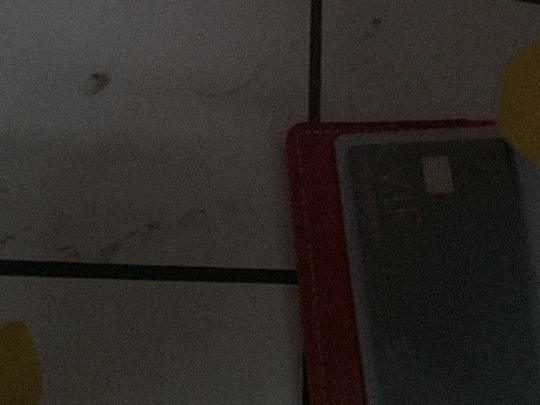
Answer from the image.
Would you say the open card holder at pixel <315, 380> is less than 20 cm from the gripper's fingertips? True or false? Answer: true
